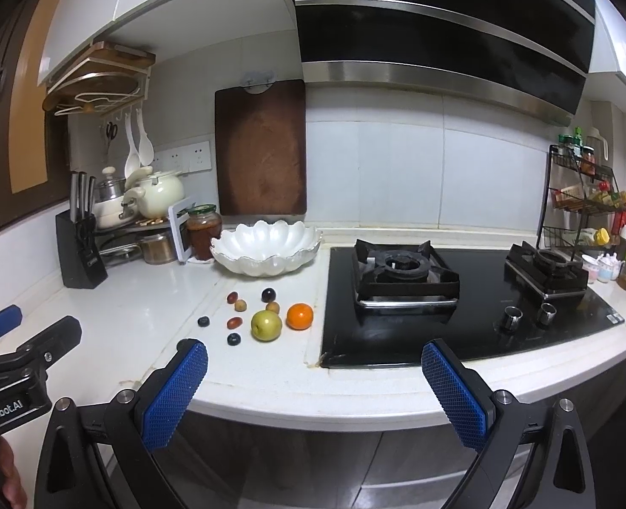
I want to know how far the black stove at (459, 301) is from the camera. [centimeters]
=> 45.9 centimeters from the camera.
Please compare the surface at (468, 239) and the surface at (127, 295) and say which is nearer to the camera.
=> Going with the surface at (127, 295).
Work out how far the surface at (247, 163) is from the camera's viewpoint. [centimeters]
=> The surface at (247, 163) sits about 70.7 centimeters away.
